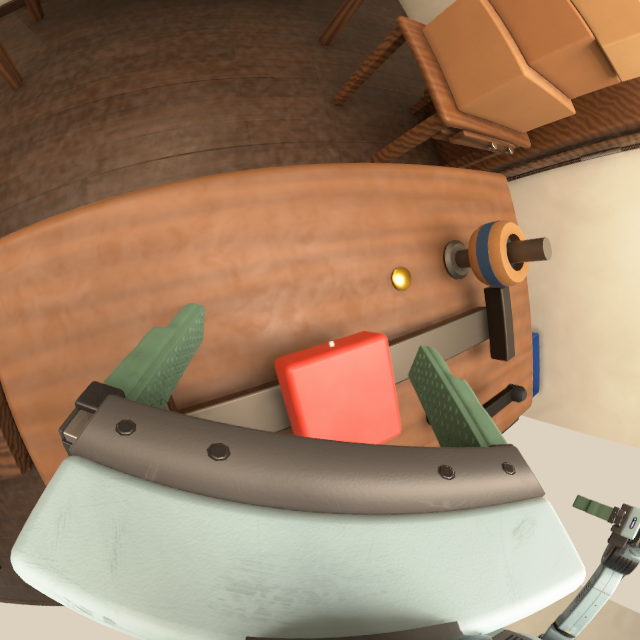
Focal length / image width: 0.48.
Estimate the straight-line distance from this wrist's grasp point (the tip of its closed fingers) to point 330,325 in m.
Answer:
0.25

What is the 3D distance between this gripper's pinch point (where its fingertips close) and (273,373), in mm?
235

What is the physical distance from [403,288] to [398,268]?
30 millimetres

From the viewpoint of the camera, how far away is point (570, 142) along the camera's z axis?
0.82 m

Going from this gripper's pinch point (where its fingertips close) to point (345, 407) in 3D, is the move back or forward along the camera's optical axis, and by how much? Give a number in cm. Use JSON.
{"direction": "forward", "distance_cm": 15.4}

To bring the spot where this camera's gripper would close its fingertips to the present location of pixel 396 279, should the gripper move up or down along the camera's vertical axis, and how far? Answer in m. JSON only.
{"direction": "up", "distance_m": 0.071}

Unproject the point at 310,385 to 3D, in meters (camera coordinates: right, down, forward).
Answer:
(-0.009, 0.063, 0.289)

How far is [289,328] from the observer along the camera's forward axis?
380 millimetres

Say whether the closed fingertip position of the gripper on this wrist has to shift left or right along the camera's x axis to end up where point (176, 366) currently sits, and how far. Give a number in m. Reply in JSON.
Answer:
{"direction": "left", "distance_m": 0.053}

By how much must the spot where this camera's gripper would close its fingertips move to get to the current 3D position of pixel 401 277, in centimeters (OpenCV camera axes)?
(12.4, -7.4, 28.2)

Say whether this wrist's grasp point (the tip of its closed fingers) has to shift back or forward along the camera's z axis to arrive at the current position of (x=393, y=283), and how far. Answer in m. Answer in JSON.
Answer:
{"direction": "forward", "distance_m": 0.282}

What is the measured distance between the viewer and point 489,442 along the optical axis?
0.294 ft

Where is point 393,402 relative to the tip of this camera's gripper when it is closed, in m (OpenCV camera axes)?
(0.087, 0.082, 0.178)

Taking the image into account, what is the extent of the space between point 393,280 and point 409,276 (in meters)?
0.03

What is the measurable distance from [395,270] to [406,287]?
31mm

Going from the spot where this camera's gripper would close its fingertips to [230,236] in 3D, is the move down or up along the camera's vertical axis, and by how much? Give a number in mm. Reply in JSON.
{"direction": "up", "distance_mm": 112}

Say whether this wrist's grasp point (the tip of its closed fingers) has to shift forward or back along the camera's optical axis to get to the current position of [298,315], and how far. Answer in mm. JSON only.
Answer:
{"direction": "forward", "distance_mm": 231}

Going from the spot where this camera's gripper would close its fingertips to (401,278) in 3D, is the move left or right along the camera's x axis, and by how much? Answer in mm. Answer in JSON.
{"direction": "right", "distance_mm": 124}

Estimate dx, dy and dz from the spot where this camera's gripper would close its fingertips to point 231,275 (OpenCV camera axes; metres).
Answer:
(-0.101, -0.064, 0.196)

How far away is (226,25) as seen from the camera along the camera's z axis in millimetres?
985
